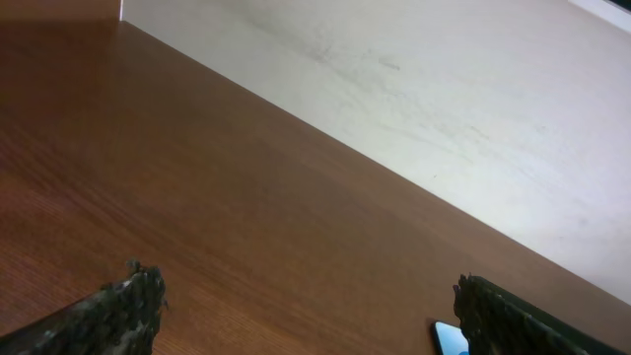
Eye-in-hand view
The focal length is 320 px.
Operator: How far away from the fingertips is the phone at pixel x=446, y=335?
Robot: around 31.3 centimetres
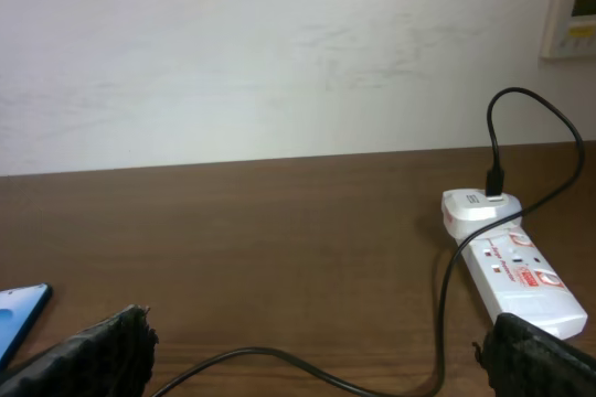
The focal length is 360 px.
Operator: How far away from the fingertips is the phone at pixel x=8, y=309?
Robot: around 39.7 centimetres
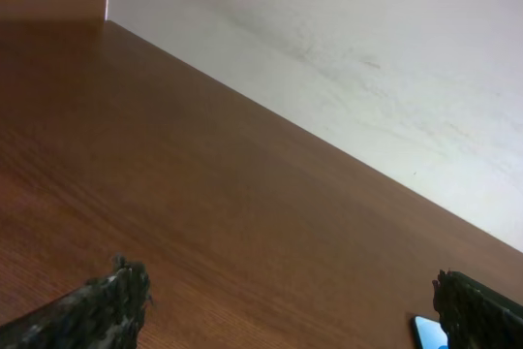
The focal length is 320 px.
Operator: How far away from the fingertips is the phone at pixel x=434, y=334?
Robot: around 31.7 centimetres
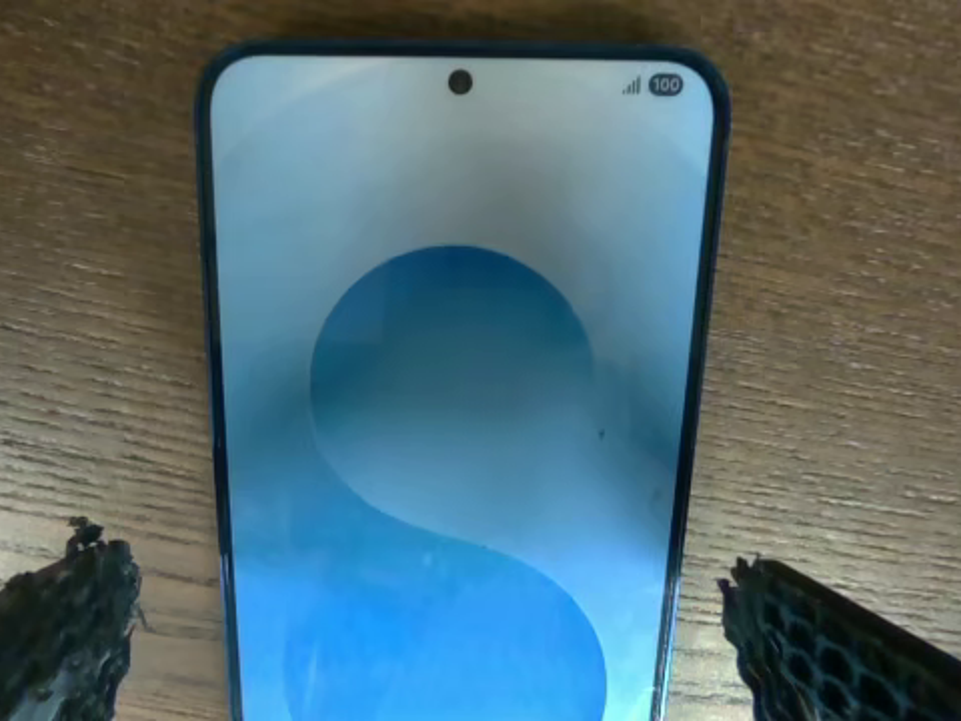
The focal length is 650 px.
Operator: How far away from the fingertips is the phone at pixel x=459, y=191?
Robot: around 5.9 centimetres
